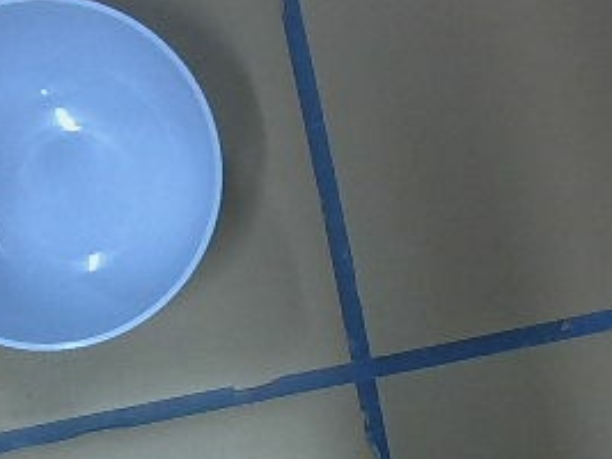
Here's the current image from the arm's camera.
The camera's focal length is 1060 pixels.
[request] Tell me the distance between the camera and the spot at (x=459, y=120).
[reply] Around 21.0 inches
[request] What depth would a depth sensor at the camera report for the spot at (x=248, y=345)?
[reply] Around 20.6 inches
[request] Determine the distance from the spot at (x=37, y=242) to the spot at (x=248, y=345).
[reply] Around 4.4 inches
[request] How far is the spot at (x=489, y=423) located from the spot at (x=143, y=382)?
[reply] Around 6.8 inches
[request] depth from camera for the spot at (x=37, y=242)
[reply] Around 20.3 inches
